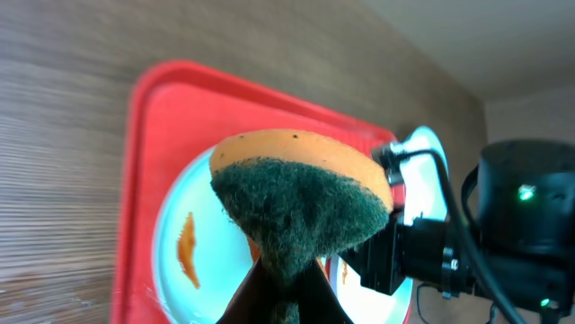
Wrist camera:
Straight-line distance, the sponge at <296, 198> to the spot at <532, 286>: 21 cm.
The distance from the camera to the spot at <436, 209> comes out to 56 cm.
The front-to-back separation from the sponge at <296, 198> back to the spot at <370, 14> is 40 cm.
